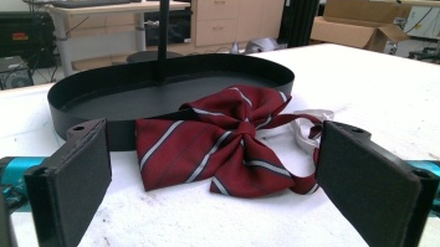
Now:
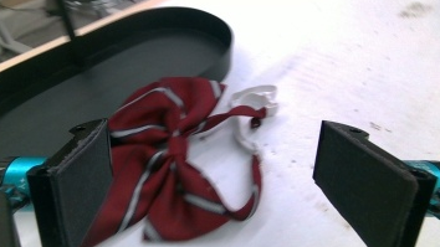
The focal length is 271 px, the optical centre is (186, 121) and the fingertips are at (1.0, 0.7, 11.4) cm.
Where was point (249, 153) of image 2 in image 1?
[309, 153]
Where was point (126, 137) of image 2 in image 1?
[203, 115]
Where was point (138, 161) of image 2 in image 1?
[210, 137]
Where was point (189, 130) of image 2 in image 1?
[258, 120]
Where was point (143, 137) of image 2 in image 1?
[217, 119]
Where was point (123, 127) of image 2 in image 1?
[203, 107]
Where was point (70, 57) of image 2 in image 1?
[152, 73]
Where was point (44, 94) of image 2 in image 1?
[126, 93]
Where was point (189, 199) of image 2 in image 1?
[257, 163]
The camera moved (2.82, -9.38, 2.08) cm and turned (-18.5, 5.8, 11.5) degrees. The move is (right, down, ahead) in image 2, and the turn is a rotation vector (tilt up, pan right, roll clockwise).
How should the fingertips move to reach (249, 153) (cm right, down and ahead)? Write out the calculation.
Match in image 1: (309, 153)
Lens distortion: small
Without the rotation = (309, 153) rotated by (18.5, -5.8, -11.5) degrees = (275, 43)
Shift in y = 43 − 153 = -110 px
Pixels from centre = 43 − 121 = -78 px
Depth = (focal length × move down − pixels from centre × move ahead) / shift = (271 × (-9.38) − (-78) × 2.08) / (-110) = (-2541.98 − (-162.24)) / (-110) = -2379.74 / (-110) = 21.6 cm
Right of the camera = (x − centre x) × depth / focal length = (249 − 186) × 21.6 / 271 = 5.0 cm
Down from the camera = (y − centre y) × depth / focal length = (153 − 121) × 21.6 / 271 = 2.6 cm
Offset = (right, down, depth) − fingertips = (5.0, 2.6, 21.6) − (1.0, 0.7, 11.4) = (4.0, 1.9, 10.2) cm
Between the fingers? no
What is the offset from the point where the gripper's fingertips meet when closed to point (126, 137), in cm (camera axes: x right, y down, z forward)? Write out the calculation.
Match in image 1: (203, 115)
Lens distortion: small
Without the rotation = (203, 115) rotated by (18.5, -5.8, -11.5) degrees = (165, 23)
Shift in y = 23 − 137 = -114 px
Pixels from centre = 23 − 121 = -98 px
Depth = (focal length × move down − pixels from centre × move ahead) / shift = (271 × (-9.38) − (-98) × 2.08) / (-114) = (-2541.98 − (-203.84)) / (-114) = -2338.14 / (-114) = 20.5 cm
Right of the camera = (x − centre x) × depth / focal length = (126 − 186) × 20.5 / 271 = -4.5 cm
Down from the camera = (y − centre y) × depth / focal length = (137 − 121) × 20.5 / 271 = 1.2 cm
Offset = (right, down, depth) − fingertips = (-4.5, 1.2, 20.5) − (1.0, 0.7, 11.4) = (-5.5, 0.5, 9.1) cm
Between the fingers? no
